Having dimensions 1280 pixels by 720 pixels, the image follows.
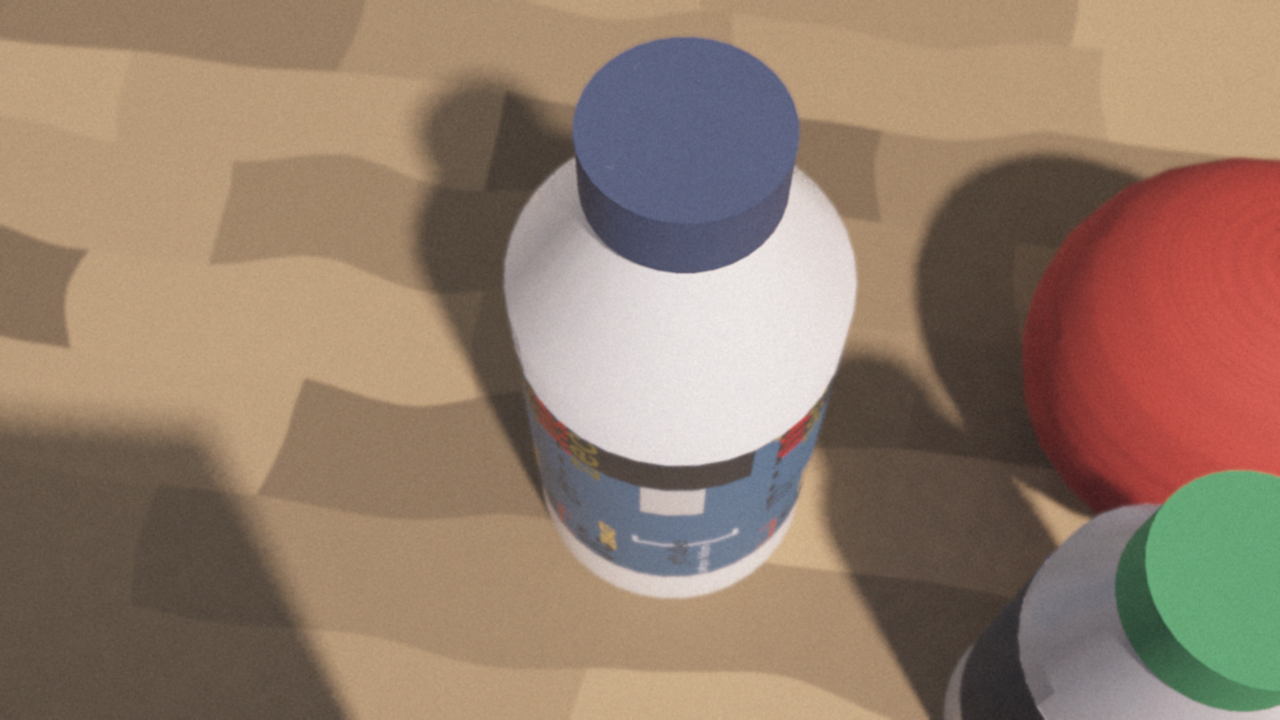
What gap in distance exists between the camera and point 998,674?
8.93 inches

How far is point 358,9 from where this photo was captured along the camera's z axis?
13.72 inches

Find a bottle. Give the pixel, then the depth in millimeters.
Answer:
[678,318], 189 millimeters

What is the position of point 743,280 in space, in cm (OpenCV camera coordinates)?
(1.4, -1.1, 18.8)

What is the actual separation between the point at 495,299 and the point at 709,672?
0.323 feet

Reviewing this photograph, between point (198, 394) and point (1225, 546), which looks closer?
point (1225, 546)

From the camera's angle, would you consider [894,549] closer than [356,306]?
Yes

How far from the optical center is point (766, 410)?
201mm

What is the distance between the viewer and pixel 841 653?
0.901ft

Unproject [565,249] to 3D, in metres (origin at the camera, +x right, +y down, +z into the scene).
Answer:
(-0.011, -0.016, 0.195)

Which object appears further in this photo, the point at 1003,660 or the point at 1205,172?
the point at 1205,172

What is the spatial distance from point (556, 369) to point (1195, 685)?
0.324 ft

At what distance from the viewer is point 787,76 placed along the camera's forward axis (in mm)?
338

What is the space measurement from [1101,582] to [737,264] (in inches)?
2.77

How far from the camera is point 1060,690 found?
20.0 centimetres

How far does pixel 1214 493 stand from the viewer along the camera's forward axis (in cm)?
18.2

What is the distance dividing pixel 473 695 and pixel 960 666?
0.319 feet

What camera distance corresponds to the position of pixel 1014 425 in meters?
0.296
